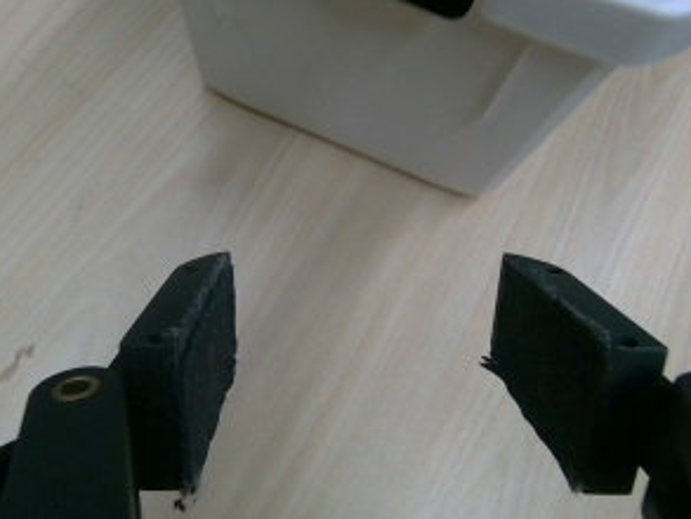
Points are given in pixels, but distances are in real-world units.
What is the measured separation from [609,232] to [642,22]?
156mm

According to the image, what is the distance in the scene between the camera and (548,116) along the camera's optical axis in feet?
0.575

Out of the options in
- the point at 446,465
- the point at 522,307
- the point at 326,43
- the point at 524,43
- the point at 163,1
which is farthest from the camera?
the point at 163,1

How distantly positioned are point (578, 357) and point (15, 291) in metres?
0.225

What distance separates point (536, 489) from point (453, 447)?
0.124 feet

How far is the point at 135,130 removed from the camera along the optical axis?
0.245 m

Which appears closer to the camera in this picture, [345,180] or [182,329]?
[182,329]

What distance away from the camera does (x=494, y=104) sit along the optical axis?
17.9 centimetres

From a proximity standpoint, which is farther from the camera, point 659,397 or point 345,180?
point 345,180

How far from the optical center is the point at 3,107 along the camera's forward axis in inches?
9.49

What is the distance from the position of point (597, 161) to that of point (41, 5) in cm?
30.6

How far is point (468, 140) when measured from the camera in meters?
0.204

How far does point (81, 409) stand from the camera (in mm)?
61

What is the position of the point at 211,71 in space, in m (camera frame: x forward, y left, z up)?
(0.232, 0.062, 0.087)

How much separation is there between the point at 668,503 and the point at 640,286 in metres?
0.209

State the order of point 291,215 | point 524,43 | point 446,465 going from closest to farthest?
1. point 524,43
2. point 446,465
3. point 291,215

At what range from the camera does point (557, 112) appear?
0.172 metres

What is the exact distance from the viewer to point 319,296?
231 mm

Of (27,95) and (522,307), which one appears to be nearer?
(522,307)

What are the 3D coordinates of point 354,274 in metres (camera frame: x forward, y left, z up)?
(0.236, -0.004, -0.007)

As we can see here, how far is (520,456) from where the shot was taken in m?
0.220

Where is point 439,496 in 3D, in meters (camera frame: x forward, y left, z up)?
(0.211, -0.038, -0.097)

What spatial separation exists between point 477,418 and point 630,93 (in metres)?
0.200
